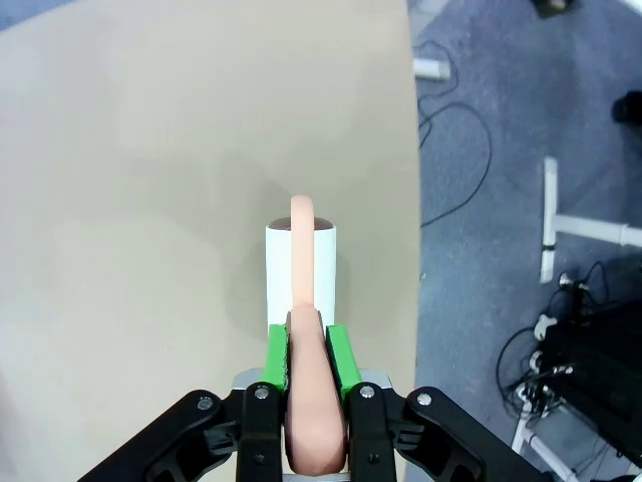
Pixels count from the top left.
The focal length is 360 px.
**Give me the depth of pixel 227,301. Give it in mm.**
285 millimeters

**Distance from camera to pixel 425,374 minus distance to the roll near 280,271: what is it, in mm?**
1145 millimeters

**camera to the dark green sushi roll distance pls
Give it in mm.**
I can't answer that: there isn't a dark green sushi roll in the photo.

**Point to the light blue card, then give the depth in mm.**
I can't find the light blue card in this picture.

